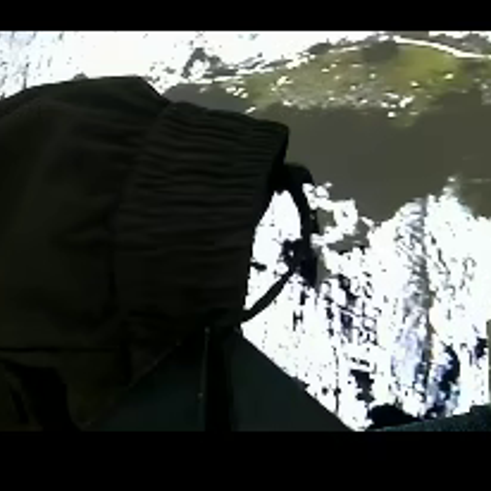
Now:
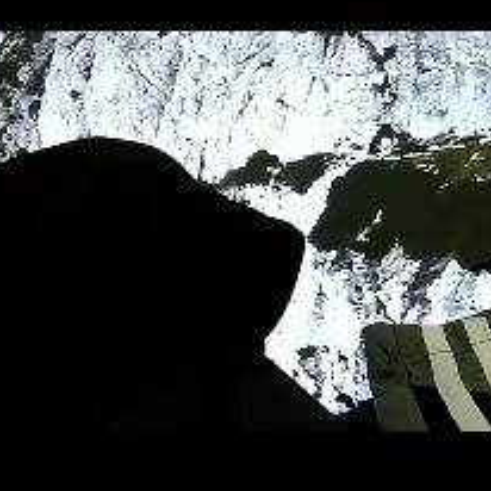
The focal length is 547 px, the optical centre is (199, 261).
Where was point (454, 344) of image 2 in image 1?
out of view
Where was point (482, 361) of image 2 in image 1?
out of view
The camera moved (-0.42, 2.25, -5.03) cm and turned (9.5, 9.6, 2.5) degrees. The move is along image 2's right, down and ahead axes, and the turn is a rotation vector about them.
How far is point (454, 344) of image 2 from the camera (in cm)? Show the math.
Match in image 1: out of view, so can't triangulate
Depth ~ 24.6 cm
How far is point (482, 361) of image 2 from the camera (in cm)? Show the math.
Match in image 1: out of view, so can't triangulate
Depth ~ 22.9 cm
